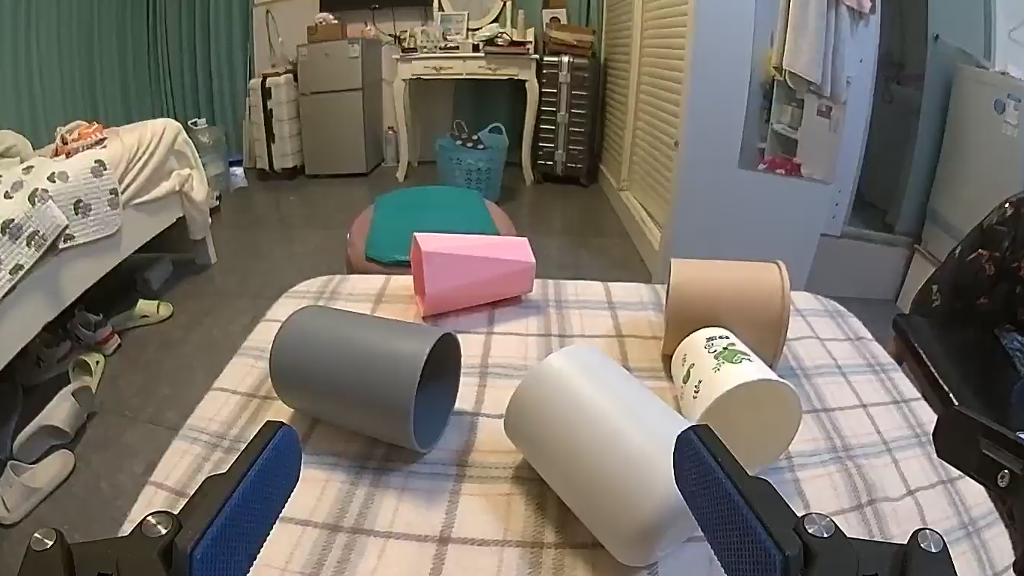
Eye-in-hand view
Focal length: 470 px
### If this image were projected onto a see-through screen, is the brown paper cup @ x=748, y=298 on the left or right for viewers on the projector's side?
right

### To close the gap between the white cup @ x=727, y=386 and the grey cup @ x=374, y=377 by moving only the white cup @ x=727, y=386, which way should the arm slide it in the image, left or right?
left

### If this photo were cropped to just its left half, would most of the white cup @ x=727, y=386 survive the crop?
no

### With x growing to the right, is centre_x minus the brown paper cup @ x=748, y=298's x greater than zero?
no

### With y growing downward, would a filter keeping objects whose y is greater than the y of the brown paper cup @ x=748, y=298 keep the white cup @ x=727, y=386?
yes

